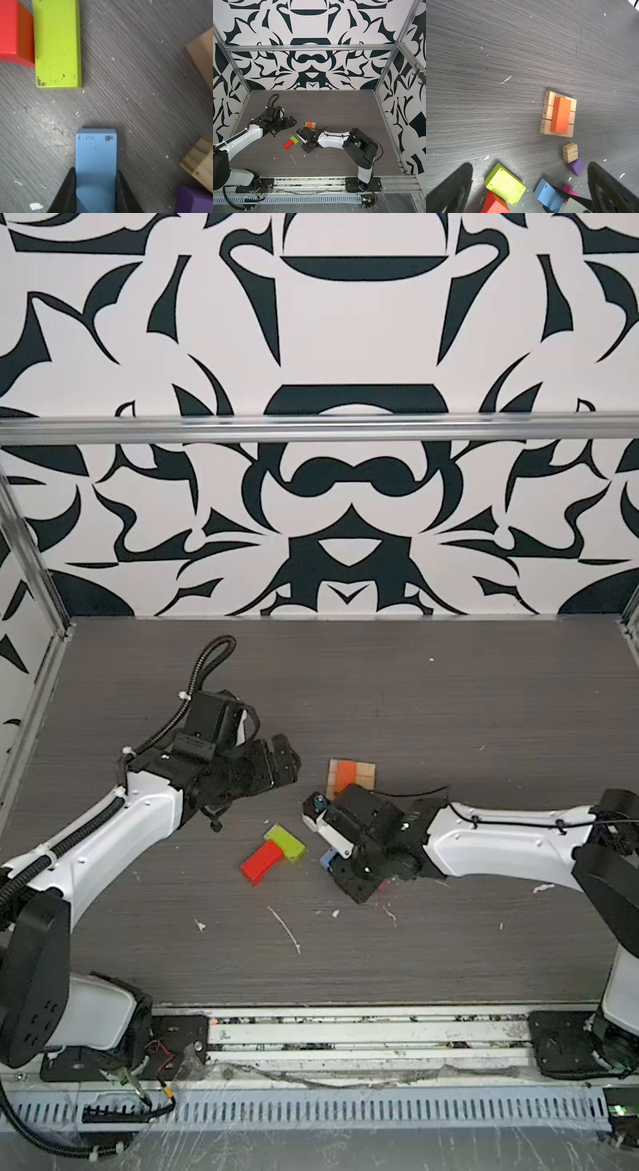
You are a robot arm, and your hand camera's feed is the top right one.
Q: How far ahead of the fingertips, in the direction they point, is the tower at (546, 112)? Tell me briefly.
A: Estimated 12.8 cm.
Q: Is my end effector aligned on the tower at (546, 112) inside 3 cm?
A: no
